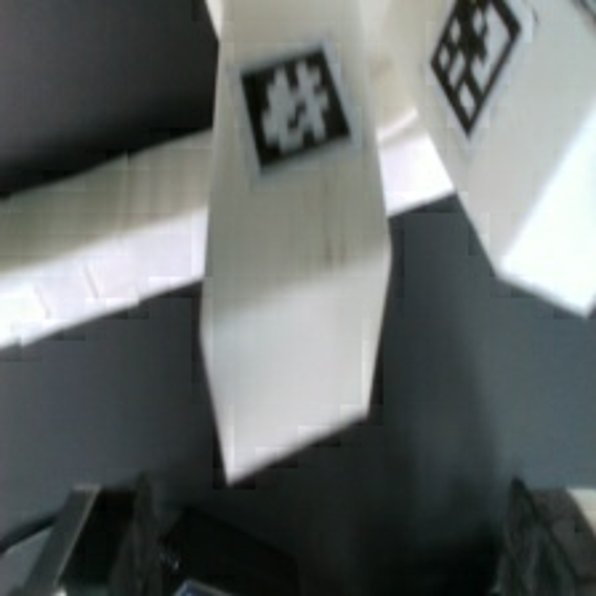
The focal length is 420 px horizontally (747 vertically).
Compute the norm of the vector from pixel (469, 163) to pixel (294, 304). Use meters. Tell me briefly.

Approximately 0.064 m.

Between pixel (200, 126) and pixel (187, 538), which is at greater depth? Answer in a sentence.

Pixel (187, 538) is further away.

What's the depth of pixel (469, 163) in this frame, in meters? Tell me briefly.

Estimated at 0.114 m.

What's the distance to pixel (275, 554) from the camera position, in meters? Tell me briefly.

Roughly 0.355 m from the viewpoint.

Depth of pixel (294, 304) from the viewer, in meters? Answer in a sentence.

I'd estimate 0.076 m.

Distance from pixel (200, 126) to pixel (275, 554), in meters? Tell me briefly.

Roughly 0.240 m in a straight line.

Next, the distance between pixel (6, 179) and pixel (27, 259). Use meters. Tell me briefly.

Roughly 0.031 m in a straight line.

